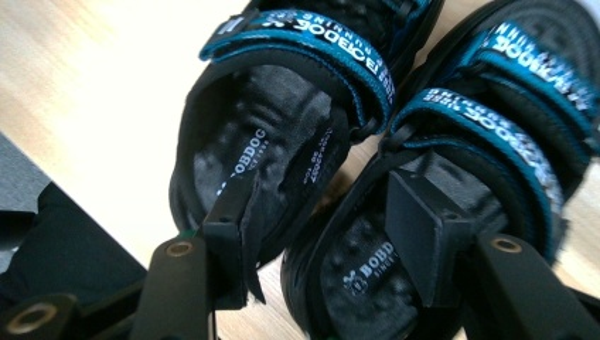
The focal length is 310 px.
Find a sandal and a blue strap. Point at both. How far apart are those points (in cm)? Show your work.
Sandal: pixel (290, 97), depth: about 12.2 cm
Blue strap: pixel (437, 102), depth: about 10.9 cm
Offset across the image: about 5.3 cm
Depth offset = 12.2 - 10.9 = 1.3 cm
Straight-line distance = sqrt(offset across the image^2 + depth offset^2) = sqrt(5.3^2 + 1.3^2) = 5.5 cm
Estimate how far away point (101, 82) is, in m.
0.187
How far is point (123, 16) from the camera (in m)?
0.186
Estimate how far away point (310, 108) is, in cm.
12.1
